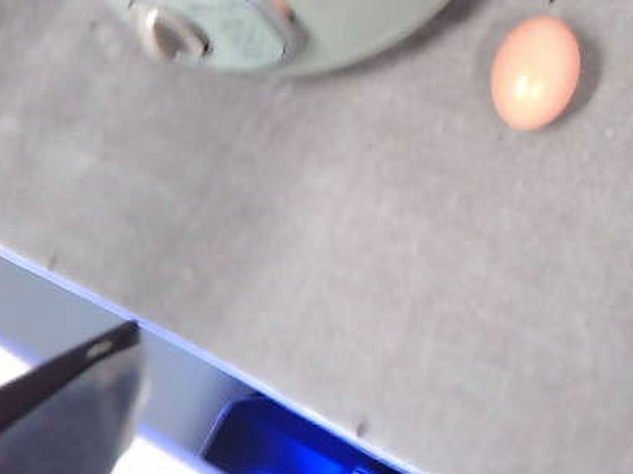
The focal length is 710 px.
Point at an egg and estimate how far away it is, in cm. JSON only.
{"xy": [536, 70], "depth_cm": 34.6}
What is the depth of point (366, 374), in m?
0.363
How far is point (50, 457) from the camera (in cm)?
9.5
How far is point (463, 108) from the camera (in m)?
0.391
